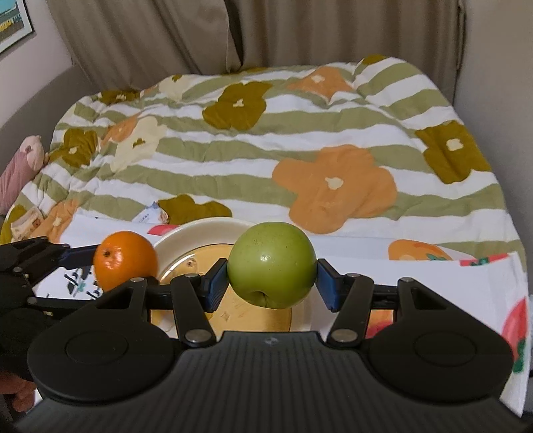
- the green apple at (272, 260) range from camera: 11.7 cm
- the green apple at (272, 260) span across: 4.6 cm
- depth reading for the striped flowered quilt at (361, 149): 57.7 cm
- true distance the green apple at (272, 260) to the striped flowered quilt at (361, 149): 53.8 cm
